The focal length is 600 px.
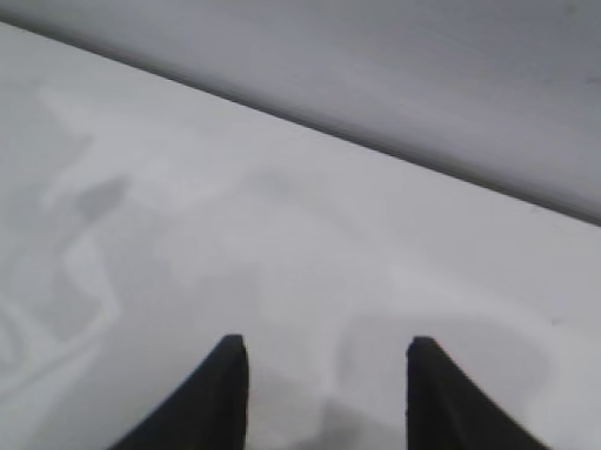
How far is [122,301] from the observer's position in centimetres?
33.7

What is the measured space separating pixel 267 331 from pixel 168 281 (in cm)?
6.5

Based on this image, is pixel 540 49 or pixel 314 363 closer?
pixel 540 49

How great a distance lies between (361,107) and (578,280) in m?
0.16

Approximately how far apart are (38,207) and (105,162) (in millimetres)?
47

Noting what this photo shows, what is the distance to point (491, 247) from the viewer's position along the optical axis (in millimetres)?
314

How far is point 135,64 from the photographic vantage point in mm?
459

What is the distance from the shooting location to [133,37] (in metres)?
0.43

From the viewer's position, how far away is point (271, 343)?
1.040 feet

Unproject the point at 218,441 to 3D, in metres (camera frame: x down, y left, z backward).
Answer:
(0.033, 0.013, -0.094)

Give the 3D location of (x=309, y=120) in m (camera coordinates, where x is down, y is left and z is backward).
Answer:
(-0.069, -0.006, -0.395)

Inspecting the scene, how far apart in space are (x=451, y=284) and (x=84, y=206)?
22.0 centimetres

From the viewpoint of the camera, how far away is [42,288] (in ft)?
1.13

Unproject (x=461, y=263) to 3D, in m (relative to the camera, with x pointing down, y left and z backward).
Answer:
(0.020, -0.084, -0.313)

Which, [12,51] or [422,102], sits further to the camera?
[12,51]

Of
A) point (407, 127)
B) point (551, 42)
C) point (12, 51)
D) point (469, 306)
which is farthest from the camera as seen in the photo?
point (12, 51)

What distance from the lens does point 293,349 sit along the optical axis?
0.31 m

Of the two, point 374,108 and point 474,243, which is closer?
point 474,243

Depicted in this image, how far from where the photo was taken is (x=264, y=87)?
39.9 centimetres

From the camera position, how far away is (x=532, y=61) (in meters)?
0.28

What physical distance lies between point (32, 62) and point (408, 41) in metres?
0.27

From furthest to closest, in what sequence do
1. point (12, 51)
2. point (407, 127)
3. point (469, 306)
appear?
point (12, 51) → point (407, 127) → point (469, 306)

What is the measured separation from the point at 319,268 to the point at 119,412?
12.2 cm
